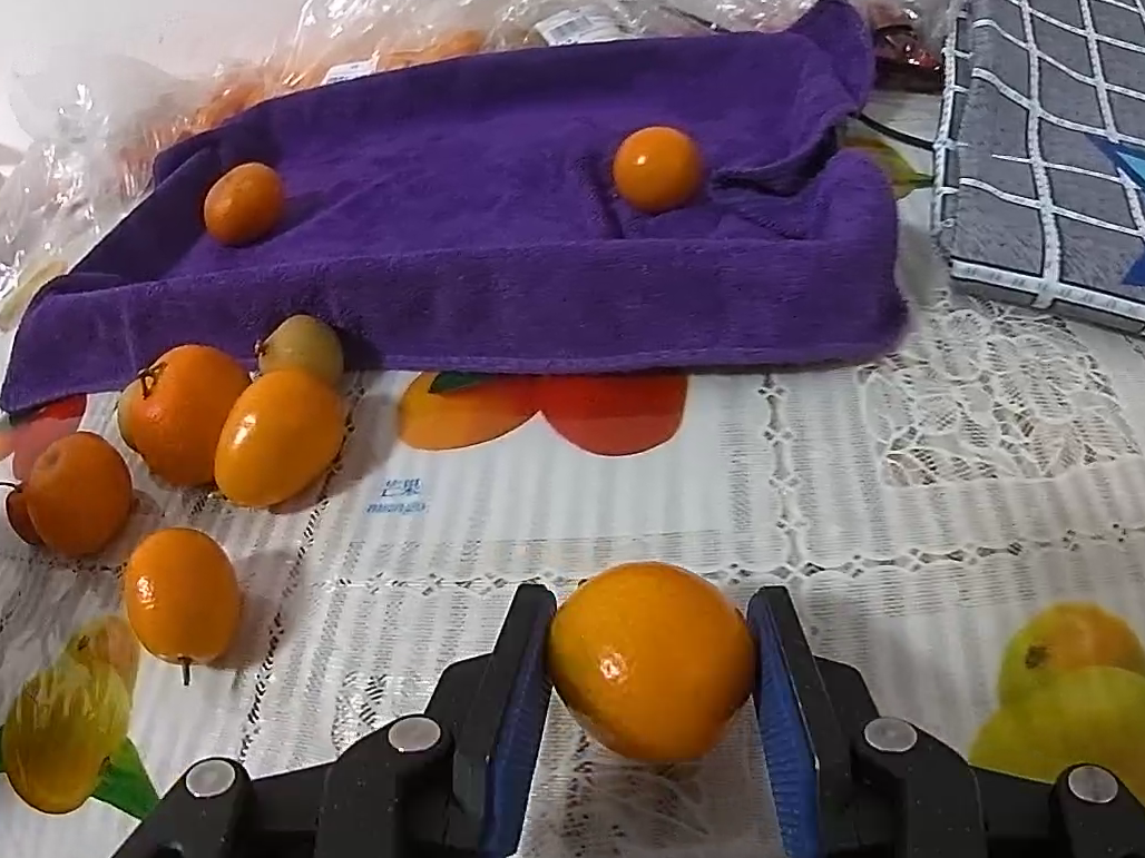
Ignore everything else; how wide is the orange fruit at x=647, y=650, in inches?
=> about 1.3 inches
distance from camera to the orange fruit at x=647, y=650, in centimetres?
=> about 9.9 centimetres
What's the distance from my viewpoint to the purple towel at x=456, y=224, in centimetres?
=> about 25.6 centimetres
